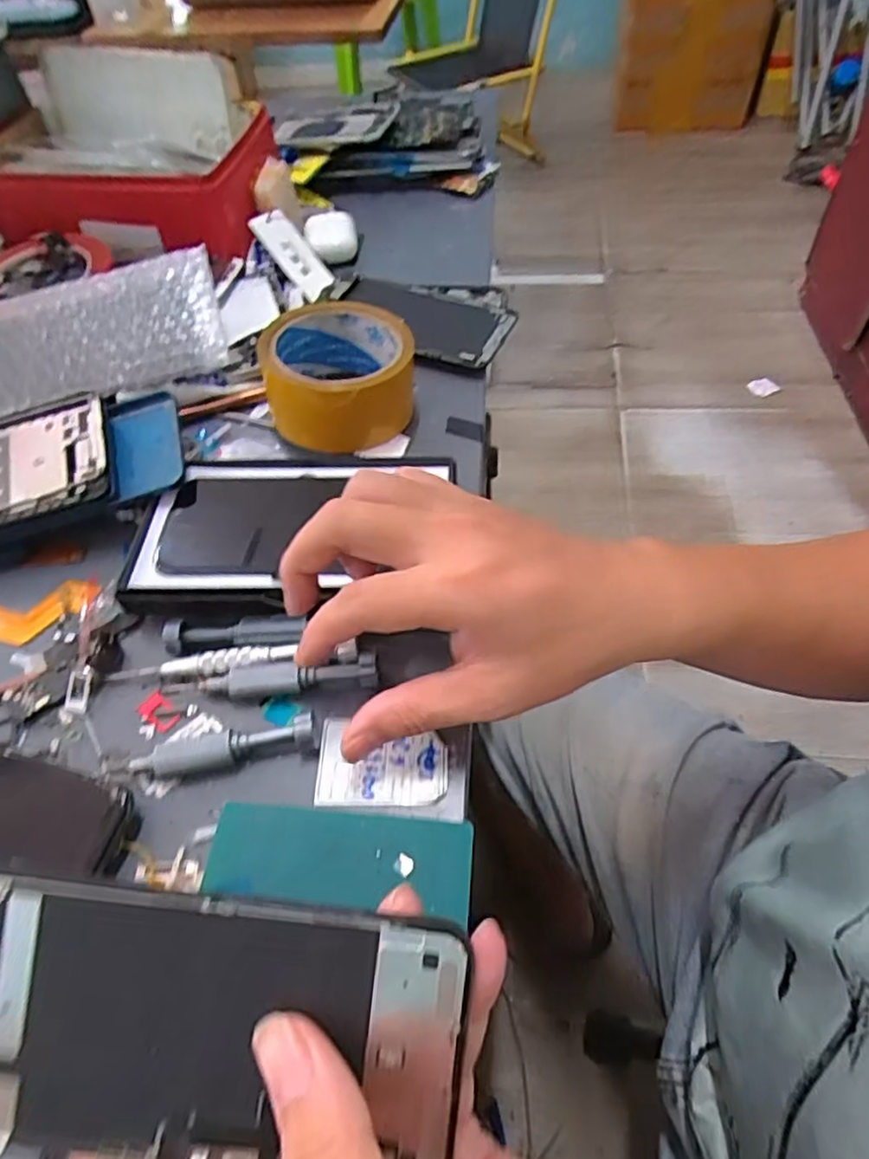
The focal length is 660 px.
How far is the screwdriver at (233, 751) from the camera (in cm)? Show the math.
Opposite edges: (127, 769), (315, 733)
Real size parallel to the image plane ≈ 8.8 cm
Apparent size = √((315 − 127)² + (769 − 733)²) = 191 px
Distance from the camera = focal length × real size ÷ apparent size = 660 × 8.8 ÷ 191 = 30.4 cm
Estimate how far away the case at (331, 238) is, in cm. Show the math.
Opposite edges: (331, 209), (331, 267)
Real size parallel to the image plane ≈ 5.0 cm
Apparent size = 267 − 209 = 58 px
Distance from the camera = focal length × real size ÷ apparent size = 660 × 5.0 ÷ 58 = 56.9 cm
